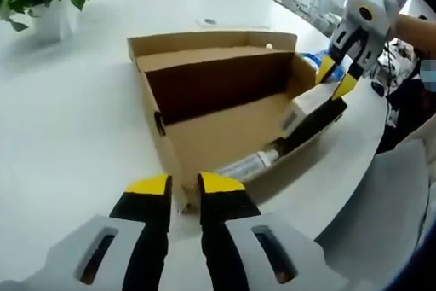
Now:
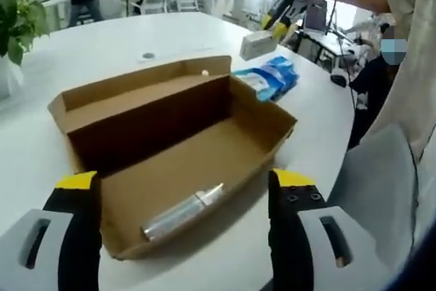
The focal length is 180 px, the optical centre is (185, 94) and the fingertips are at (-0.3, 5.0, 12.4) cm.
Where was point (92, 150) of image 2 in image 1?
[164, 95]
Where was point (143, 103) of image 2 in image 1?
[217, 58]
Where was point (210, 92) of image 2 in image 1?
[274, 64]
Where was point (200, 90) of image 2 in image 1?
[266, 60]
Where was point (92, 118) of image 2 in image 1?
[168, 63]
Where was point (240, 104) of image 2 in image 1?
[296, 82]
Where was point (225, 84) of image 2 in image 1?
[287, 60]
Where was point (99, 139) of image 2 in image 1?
[173, 85]
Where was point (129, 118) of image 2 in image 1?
[202, 70]
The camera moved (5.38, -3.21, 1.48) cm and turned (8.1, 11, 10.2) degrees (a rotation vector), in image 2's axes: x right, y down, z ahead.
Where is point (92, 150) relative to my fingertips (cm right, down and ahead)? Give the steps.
In image 1: (164, 95)
Lens distortion: too large to triangulate
Estimated depth ≈ 21.3 cm
Right of the camera ≈ -12.7 cm
Down from the camera ≈ 7.7 cm
Offset = (right, down, depth) − fingertips = (-12.7, 7.7, 21.3) − (-0.3, 5.0, 12.4) = (-12.4, 2.7, 8.9) cm
Is that point where the fingertips would close? no
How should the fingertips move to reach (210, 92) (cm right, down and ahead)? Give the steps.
In image 1: (274, 64)
Lens distortion: too large to triangulate
Estimated depth ≈ 31.6 cm
Right of the camera = (x − centre x) × depth / focal length = (210 − 185) × 31.6 / 180 = 4.4 cm
Down from the camera = (y − centre y) × depth / focal length = (92 − 94) × 31.6 / 180 = -0.4 cm
Offset = (right, down, depth) − fingertips = (4.4, -0.4, 31.6) − (-0.3, 5.0, 12.4) = (4.7, -5.4, 19.2) cm
Is that point where the fingertips would close? no
